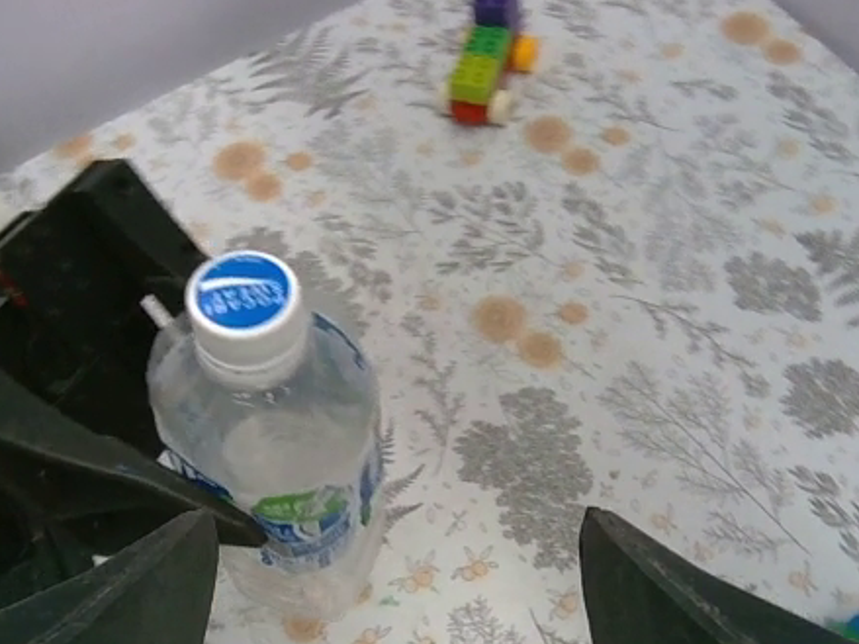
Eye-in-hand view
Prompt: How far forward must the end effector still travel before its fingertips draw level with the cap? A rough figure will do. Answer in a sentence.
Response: In the gripper's forward direction, the gap from the tips to the cap measures 67 mm.

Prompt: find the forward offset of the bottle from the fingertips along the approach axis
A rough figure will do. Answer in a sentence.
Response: Only counting the approach direction, the bottle is forward of the fingertip plane by 60 mm.

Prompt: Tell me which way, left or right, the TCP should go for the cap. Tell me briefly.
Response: The cap lies to the gripper's left.

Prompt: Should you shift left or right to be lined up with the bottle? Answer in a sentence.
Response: With respect to the fingers, the bottle is located on the left.

